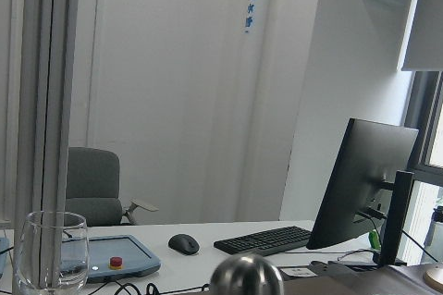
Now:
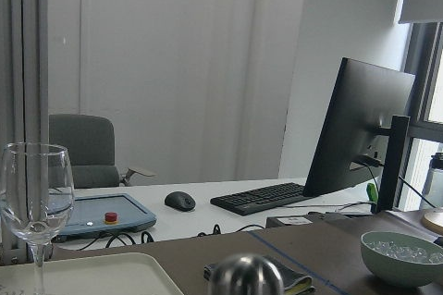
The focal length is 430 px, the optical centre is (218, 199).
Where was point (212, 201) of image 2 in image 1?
[215, 244]
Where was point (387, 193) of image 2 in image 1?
[391, 248]
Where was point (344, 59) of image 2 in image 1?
[351, 120]
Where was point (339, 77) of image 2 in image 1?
[346, 136]
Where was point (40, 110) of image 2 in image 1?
[58, 172]
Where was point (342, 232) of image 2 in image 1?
[346, 289]
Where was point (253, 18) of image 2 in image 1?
[260, 60]
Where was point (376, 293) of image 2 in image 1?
out of view
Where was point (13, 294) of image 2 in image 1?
out of view
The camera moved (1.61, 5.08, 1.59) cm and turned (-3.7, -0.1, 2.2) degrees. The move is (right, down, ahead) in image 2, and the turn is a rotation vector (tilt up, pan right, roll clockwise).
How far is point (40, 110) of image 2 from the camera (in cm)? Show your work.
Same point in image 1: (58, 172)
Lens distortion: small
Corrected for the turn = (58, 172) rotated by (3.7, 0.1, -2.2) degrees = (56, 150)
Shift in y = 150 - 110 = 40 px
Pixels from centre = 150 - 199 = -49 px
Depth = (focal length * move down - pixels from centre * move ahead) / shift = (430 * 5.08 - (-49) * 1.59) / 40 = (2184.4 - (-77.91)) / 40 = 2262.31 / 40 = 56.6 cm
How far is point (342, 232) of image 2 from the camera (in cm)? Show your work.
Same point in image 1: (346, 289)
Lens distortion: small
Corrected for the turn = (346, 289) rotated by (3.7, 0.1, -2.2) degrees = (348, 255)
Shift in y = 255 - 232 = 23 px
Pixels from centre = 255 - 199 = 56 px
Depth = (focal length * move down - pixels from centre * move ahead) / shift = (430 * 5.08 - 56 * 1.59) / 23 = (2184.4 - 89.04) / 23 = 2095.36 / 23 = 91.1 cm
